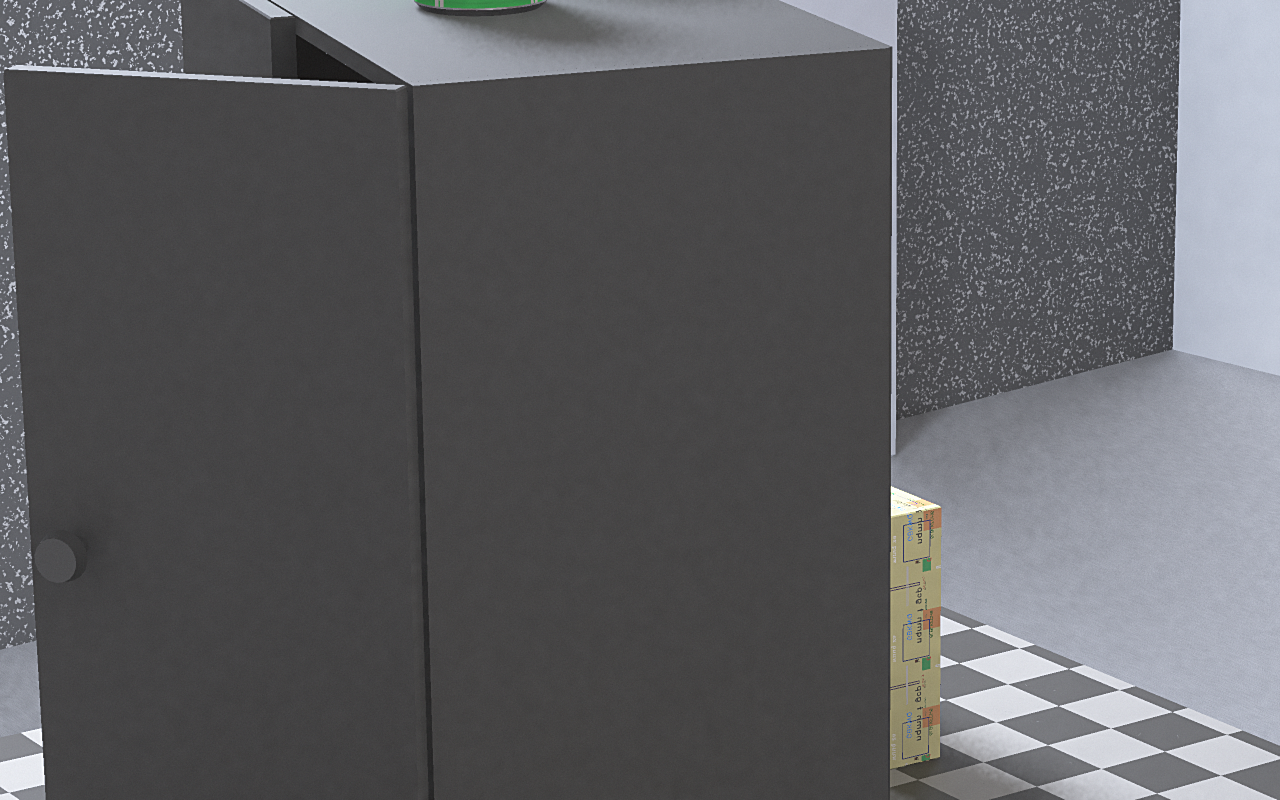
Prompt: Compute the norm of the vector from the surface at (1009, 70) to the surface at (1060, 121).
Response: 0.14 m

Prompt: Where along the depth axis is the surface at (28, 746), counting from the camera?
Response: 2.46 m

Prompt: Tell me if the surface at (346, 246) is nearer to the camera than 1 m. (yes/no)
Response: no

